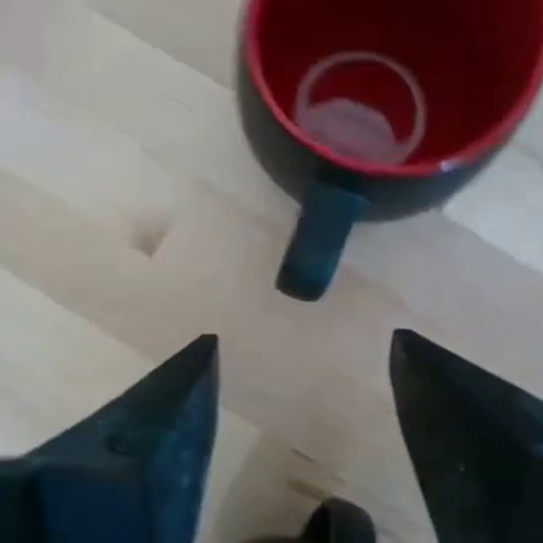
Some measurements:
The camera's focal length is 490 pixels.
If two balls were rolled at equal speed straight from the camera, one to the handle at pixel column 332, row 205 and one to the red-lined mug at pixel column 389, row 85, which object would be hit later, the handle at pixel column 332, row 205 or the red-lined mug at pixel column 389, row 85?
the red-lined mug
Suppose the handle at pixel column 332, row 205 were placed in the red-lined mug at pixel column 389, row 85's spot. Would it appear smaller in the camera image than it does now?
yes
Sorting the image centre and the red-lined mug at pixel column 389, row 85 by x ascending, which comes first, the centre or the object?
the centre
